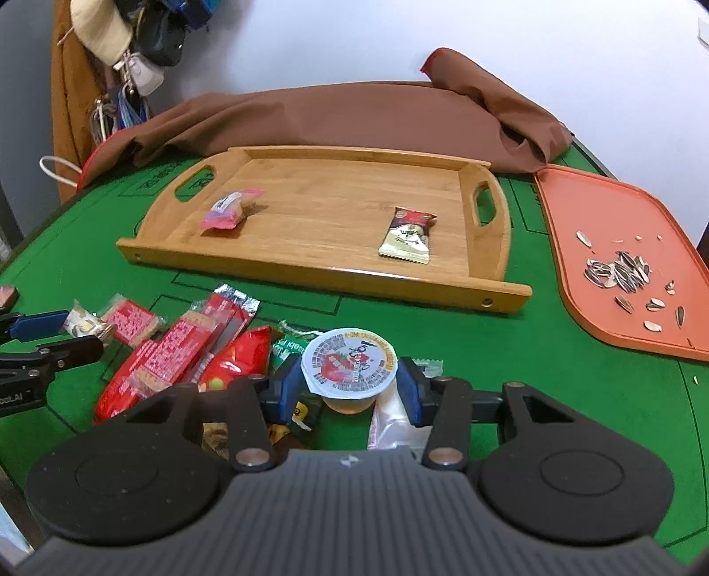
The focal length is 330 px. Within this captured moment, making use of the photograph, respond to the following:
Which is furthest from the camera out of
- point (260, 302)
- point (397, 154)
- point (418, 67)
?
point (418, 67)

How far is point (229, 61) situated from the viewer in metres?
0.876

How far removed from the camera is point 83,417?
0.166 metres

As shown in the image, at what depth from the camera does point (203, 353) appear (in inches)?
7.51

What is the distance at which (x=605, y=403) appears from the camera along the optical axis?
165mm

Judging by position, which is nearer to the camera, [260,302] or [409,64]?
[260,302]

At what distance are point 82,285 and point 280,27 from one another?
929 millimetres

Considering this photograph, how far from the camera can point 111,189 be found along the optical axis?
0.465 meters

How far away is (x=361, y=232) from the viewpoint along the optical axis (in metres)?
0.297

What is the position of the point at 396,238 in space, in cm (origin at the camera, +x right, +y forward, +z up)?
(3.9, 27.7, 3.7)

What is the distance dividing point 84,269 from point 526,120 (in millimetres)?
673

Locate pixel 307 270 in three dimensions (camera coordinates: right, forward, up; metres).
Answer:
(-0.031, 0.241, 0.008)

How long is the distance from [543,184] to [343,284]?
343 millimetres

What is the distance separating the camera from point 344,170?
401 millimetres

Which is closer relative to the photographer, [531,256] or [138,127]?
[531,256]

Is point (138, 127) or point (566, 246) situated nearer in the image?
point (566, 246)

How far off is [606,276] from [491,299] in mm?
153

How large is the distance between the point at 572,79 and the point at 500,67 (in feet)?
0.727

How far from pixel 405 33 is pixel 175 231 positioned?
32.35 inches

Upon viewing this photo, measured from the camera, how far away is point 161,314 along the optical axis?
0.796 ft

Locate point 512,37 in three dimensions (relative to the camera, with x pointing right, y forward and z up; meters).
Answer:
(0.438, 0.630, 0.663)

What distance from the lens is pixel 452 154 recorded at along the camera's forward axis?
0.411m

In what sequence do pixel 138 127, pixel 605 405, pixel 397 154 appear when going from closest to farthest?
pixel 605 405, pixel 397 154, pixel 138 127
